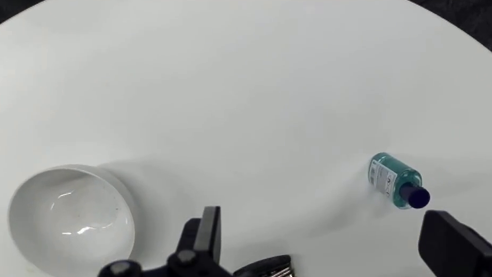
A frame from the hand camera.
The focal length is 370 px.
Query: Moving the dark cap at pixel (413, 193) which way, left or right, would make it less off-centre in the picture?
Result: Left
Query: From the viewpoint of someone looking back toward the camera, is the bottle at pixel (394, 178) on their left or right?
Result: Left
